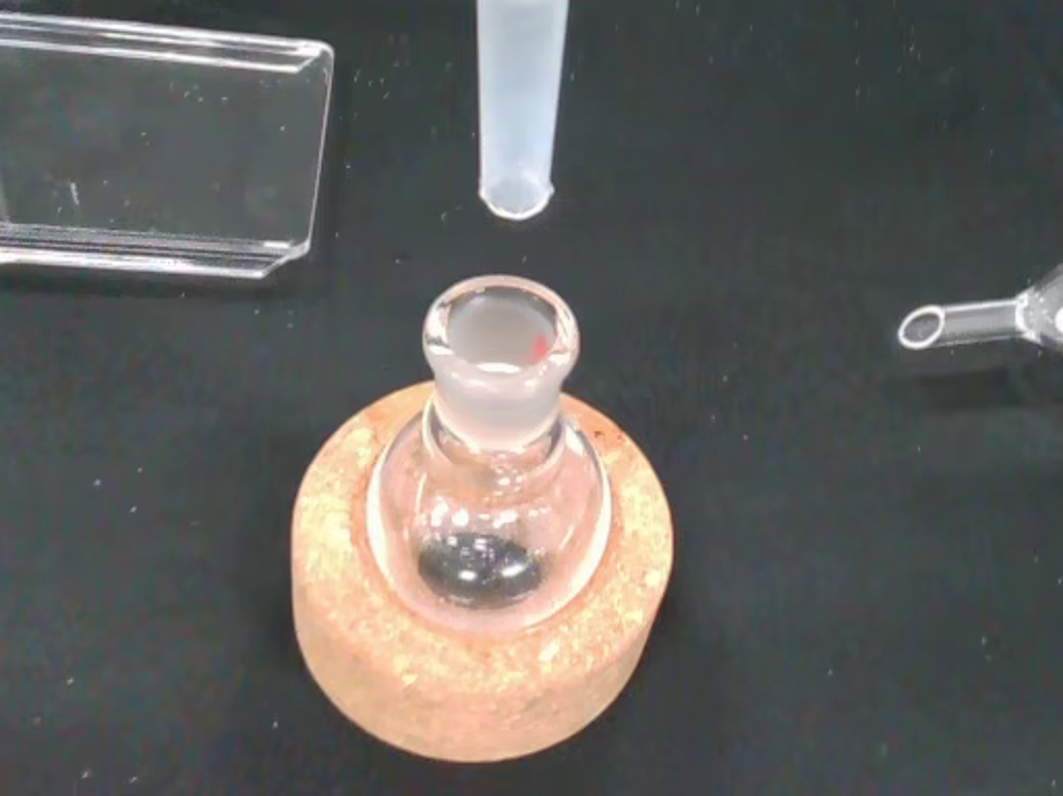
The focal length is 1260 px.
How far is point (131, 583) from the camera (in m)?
0.271
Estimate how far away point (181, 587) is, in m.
0.273
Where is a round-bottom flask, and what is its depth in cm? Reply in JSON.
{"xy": [490, 510], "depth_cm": 24.1}
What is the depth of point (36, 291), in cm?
32.2
